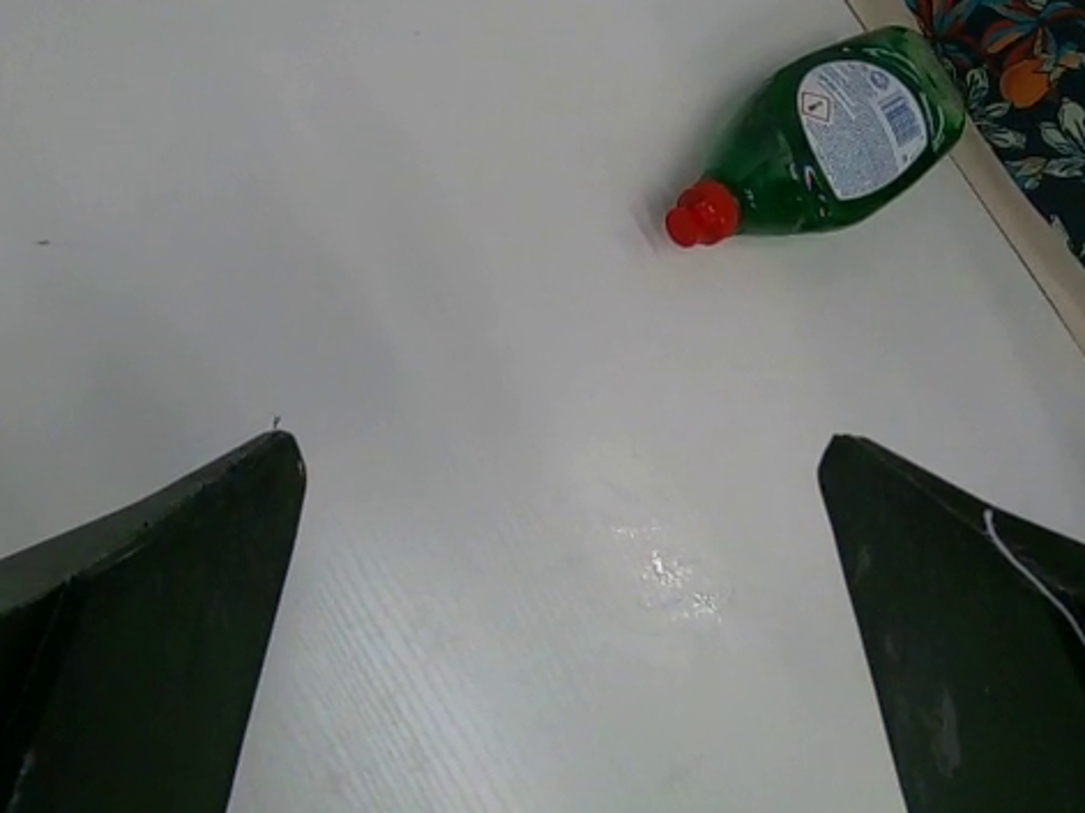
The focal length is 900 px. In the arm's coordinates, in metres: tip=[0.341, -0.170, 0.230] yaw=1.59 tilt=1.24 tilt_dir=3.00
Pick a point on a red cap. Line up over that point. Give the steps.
Red cap: pixel (706, 210)
Spot straight below the gripper: (316, 569)
Error right in the picture ≈ 0.153 m
Error up in the picture ≈ 0.169 m
Picture right, in the arm's axes = (cos(yaw), sin(yaw)) = (cos(1.59), sin(1.59)) = (-0.019, 1.000)
Picture up, in the arm's axes = (-sin(yaw), cos(yaw)) = (-1.000, -0.019)
Move = error right × picture right + error up × picture up = 0.153 × (-0.019, 1.000) + 0.169 × (-1.000, -0.019) = (-0.172, 0.150) m
Target = tip + move = (0.341, -0.170) + (-0.172, 0.150) = (0.169, -0.020) m
Distance to move = √((-0.172)² + 0.150²) = 0.228 m
Lined up before moving (within 0.02 m)? 0.228 ≥ 0.02, so no
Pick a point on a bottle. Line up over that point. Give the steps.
Bottle: pixel (855, 118)
Spot straight below the gripper: (316, 569)
Error right in the picture ≈ 0.241 m
Error up in the picture ≈ 0.239 m
Picture right, in the arm's axes = (cos(yaw), sin(yaw)) = (cos(1.59), sin(1.59)) = (-0.019, 1.000)
Picture up, in the arm's axes = (-sin(yaw), cos(yaw)) = (-1.000, -0.019)
Move = error right × picture right + error up × picture up = 0.241 × (-0.019, 1.000) + 0.239 × (-1.000, -0.019) = (-0.244, 0.236) m
Target = tip + move = (0.341, -0.170) + (-0.244, 0.236) = (0.097, 0.066) m
Distance to move = √((-0.244)² + 0.236²) = 0.339 m
Lined up before moving (within 0.02 m)? 0.339 ≥ 0.02, so no
